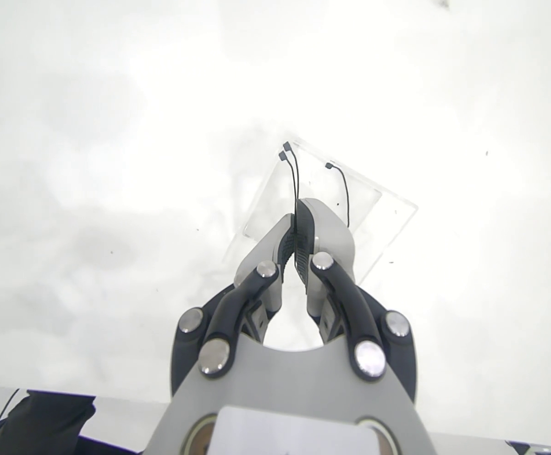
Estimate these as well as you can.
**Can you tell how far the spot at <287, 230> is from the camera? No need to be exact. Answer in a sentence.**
The distance between the lens and the spot at <287, 230> is 10 cm.

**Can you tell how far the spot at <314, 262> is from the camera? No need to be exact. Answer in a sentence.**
The distance between the lens and the spot at <314, 262> is 7 cm.

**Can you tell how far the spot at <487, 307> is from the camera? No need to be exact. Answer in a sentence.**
The distance between the lens and the spot at <487, 307> is 19 cm.

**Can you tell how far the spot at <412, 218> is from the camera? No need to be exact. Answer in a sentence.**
The distance between the lens and the spot at <412, 218> is 16 cm.

